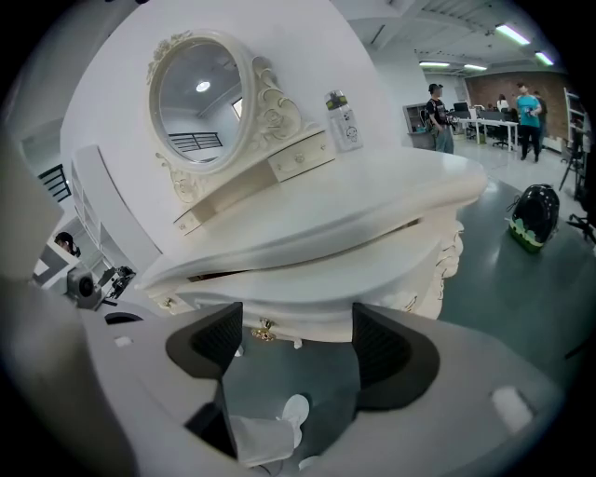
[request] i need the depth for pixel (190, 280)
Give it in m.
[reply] ~0.243 metres
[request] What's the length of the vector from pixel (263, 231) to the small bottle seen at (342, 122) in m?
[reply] ~0.388 metres
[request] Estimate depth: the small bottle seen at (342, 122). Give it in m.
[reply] ~0.317 metres
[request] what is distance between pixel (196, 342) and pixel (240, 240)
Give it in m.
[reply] ~0.129 metres
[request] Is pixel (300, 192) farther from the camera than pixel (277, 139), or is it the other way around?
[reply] Pixel (277, 139)
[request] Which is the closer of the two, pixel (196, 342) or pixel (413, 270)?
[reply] Pixel (196, 342)
